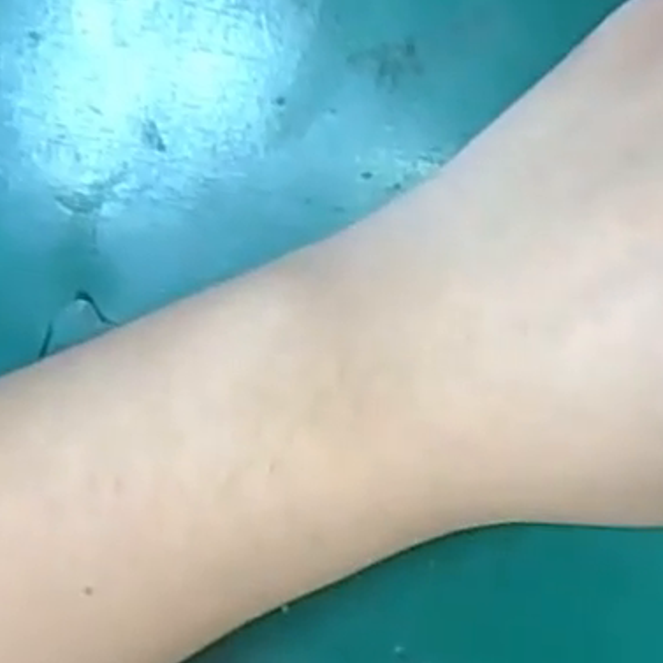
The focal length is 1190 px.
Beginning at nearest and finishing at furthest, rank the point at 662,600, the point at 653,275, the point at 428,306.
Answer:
1. the point at 653,275
2. the point at 428,306
3. the point at 662,600

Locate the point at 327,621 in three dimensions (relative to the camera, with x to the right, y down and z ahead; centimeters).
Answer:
(-0.1, 6.4, 26.9)

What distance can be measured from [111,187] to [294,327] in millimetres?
84

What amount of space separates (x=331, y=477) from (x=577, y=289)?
0.053 m

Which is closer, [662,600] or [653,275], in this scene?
[653,275]

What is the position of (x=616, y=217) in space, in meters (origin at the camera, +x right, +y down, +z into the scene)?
(0.045, -0.018, 0.184)

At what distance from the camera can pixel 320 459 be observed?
7.99 inches

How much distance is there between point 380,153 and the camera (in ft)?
0.842

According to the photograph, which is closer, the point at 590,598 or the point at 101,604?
the point at 101,604

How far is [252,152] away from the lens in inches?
10.27

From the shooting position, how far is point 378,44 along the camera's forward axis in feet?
0.831

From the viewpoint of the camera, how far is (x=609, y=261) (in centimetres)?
18.3

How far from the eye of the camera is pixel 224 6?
0.260 metres

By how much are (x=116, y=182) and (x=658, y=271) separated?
0.136 metres

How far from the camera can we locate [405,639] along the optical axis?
0.878 ft

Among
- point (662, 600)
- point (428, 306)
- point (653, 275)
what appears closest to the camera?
point (653, 275)

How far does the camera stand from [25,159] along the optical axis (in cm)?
27.3

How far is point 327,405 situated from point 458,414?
22 mm

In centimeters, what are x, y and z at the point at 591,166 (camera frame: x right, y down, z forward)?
(4.3, -2.7, 19.1)

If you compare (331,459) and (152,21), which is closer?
(331,459)

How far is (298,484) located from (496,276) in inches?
1.92

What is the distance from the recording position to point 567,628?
258 mm

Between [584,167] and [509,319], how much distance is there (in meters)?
0.028
